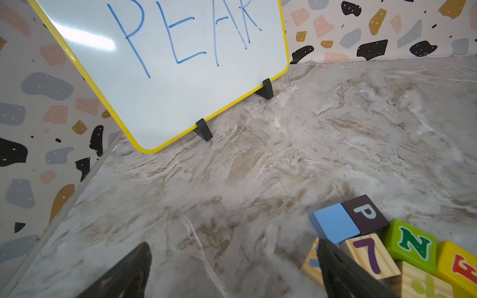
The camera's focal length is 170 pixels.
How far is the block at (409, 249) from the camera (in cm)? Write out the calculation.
Real span ≈ 3.0 cm
Edge pixels: (404, 261), (419, 229)
Span in pixels = √((419 − 404)² + (261 − 229)²) = 35 px
Distance from the camera = focal length × real span ÷ span in pixels = 170 × 3.0 ÷ 35 = 14.6 cm
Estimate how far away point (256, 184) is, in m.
0.204
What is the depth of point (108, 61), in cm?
18.2
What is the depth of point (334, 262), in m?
0.078
